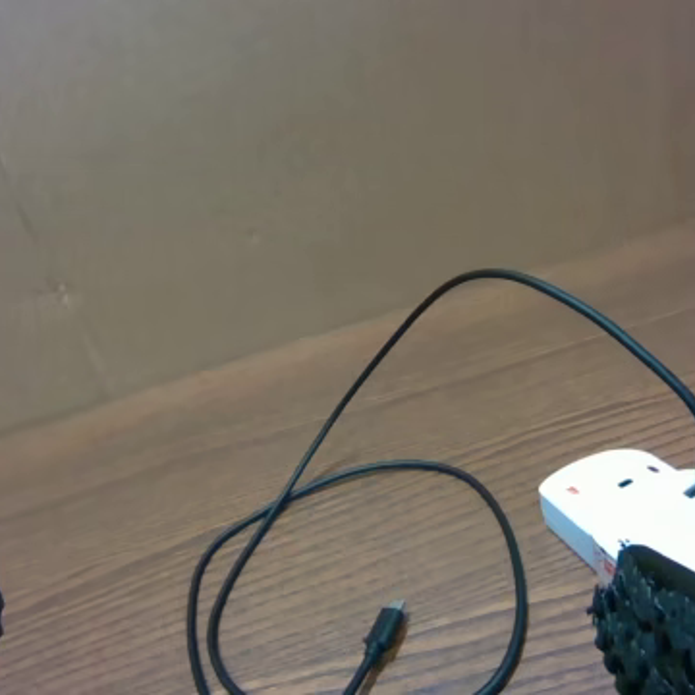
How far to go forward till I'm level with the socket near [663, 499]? 13.9 cm
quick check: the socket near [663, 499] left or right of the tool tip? right
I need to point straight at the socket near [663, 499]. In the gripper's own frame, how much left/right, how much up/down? 14.7 cm right and 9.5 cm down
